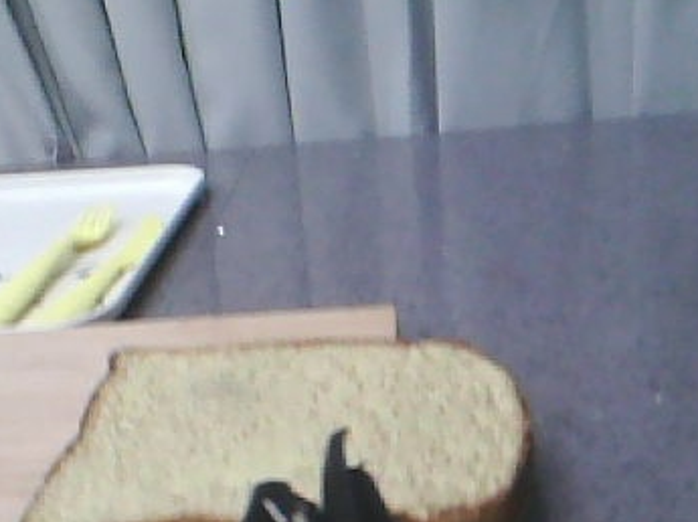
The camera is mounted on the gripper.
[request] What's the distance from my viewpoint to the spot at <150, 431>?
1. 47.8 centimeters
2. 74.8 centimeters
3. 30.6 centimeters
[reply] 3
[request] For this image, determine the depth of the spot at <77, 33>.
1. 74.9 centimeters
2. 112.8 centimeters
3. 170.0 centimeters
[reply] 1
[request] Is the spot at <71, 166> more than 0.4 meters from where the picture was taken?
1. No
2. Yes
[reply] 2
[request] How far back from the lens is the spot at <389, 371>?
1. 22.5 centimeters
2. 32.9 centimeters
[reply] 2
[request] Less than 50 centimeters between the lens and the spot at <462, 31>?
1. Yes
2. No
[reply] 2
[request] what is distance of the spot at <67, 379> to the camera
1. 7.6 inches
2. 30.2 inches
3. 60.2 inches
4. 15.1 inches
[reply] 4
